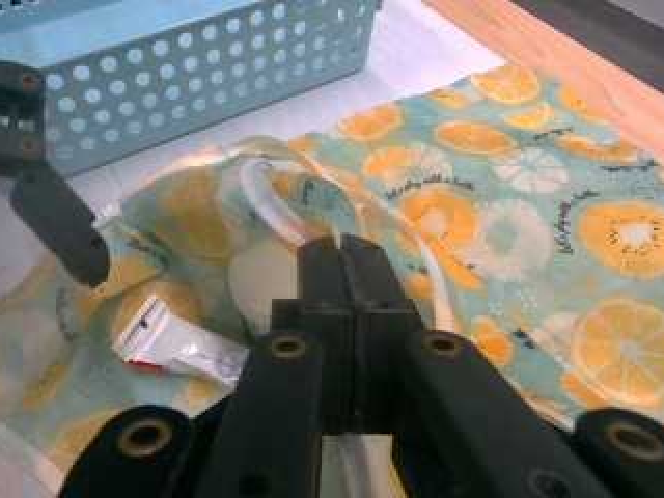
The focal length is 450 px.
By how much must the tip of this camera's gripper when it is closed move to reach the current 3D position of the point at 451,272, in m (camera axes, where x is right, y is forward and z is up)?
(0.060, 0.121, -0.004)

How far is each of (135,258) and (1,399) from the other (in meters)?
0.093

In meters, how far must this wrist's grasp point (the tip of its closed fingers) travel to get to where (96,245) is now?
0.113

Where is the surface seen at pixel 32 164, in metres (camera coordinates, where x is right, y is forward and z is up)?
(-0.107, 0.152, 0.030)

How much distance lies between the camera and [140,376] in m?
0.206

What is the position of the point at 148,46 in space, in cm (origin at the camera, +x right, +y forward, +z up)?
(-10.2, 24.2, 11.3)

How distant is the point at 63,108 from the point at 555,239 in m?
0.276

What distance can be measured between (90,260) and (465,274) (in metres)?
0.176

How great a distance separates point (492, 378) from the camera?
69 millimetres

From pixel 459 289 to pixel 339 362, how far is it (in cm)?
15.7

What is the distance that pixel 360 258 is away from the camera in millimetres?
111

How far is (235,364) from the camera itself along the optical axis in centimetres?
20.4

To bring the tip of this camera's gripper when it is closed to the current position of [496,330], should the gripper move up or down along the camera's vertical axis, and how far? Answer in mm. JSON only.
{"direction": "down", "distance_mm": 31}

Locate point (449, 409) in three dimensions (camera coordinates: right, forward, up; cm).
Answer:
(1.6, 6.2, -2.2)

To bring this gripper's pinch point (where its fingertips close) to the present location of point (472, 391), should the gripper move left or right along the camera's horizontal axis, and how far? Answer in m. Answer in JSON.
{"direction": "right", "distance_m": 0.020}

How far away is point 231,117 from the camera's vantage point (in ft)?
1.034

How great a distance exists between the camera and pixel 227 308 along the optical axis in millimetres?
208

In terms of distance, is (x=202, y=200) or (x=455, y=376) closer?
(x=455, y=376)

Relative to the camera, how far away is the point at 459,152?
0.275 meters

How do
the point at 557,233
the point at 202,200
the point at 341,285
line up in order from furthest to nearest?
the point at 557,233, the point at 202,200, the point at 341,285

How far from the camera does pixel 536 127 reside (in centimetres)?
29.8

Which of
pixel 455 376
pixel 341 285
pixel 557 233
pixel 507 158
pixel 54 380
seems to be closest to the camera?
pixel 455 376

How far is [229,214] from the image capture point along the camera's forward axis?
176mm

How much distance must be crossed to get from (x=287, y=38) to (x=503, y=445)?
0.935 feet

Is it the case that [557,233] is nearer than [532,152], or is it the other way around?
[557,233]

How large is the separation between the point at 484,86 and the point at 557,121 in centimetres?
5.5

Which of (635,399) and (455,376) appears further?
(635,399)
